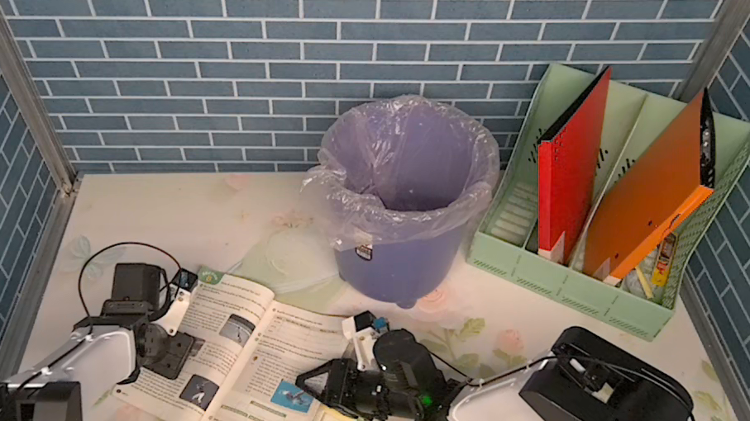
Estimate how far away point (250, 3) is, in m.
0.979
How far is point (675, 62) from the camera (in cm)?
106.8
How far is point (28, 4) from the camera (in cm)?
97.9
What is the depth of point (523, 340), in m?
1.002
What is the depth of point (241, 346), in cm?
96.1
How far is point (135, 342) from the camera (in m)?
0.683
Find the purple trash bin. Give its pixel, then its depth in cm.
(403, 178), 104.5 cm
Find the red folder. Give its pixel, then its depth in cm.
(569, 153), 88.4 cm
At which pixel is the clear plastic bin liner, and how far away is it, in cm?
(394, 167), 102.5 cm
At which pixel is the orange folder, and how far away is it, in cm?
(674, 174), 80.1 cm
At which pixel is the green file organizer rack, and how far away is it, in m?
(627, 122), 1.028 m
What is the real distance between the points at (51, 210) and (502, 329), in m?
0.901
